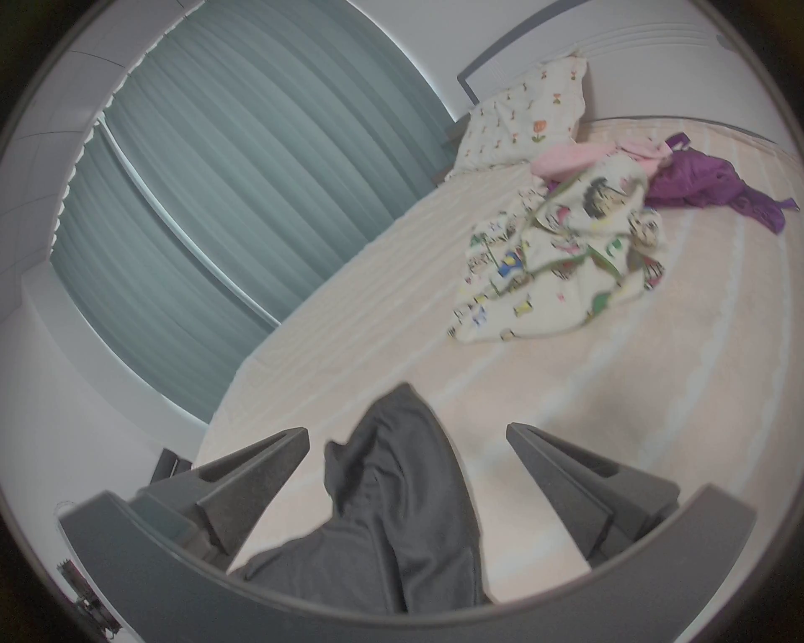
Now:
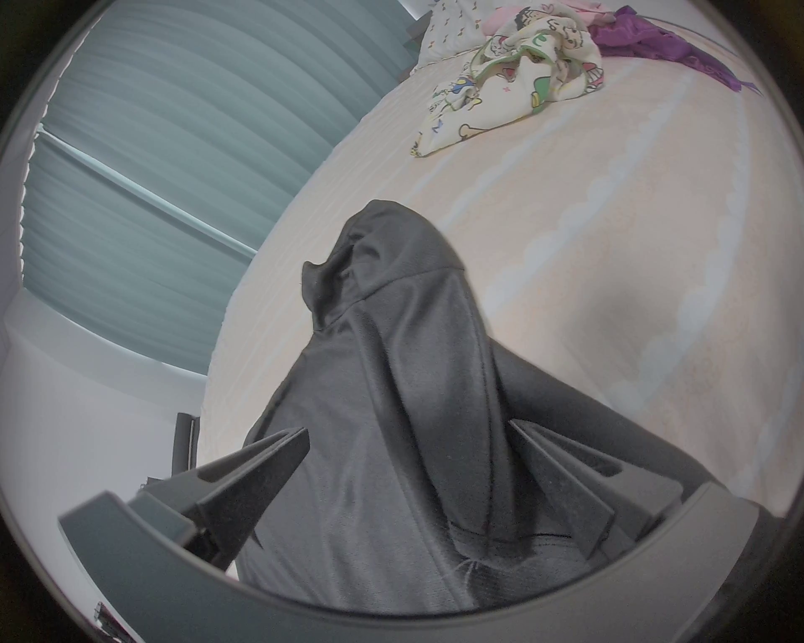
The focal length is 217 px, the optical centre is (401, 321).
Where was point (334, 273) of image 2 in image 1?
[357, 461]
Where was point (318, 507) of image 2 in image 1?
out of view
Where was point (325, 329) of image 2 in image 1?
[344, 515]
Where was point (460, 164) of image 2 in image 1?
[498, 383]
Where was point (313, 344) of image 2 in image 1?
[330, 524]
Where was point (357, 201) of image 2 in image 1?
[385, 356]
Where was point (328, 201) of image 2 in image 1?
[354, 326]
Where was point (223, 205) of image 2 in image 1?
[253, 268]
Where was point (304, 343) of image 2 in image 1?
[318, 508]
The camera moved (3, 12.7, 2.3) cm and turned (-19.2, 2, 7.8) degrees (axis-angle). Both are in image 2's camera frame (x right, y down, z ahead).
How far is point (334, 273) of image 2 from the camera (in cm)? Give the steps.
Match in image 1: (357, 461)
Lens distortion: too large to triangulate
Depth: about 21.4 cm
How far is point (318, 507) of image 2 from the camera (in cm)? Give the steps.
Match in image 1: out of view, so can't triangulate
Depth: about 12.8 cm
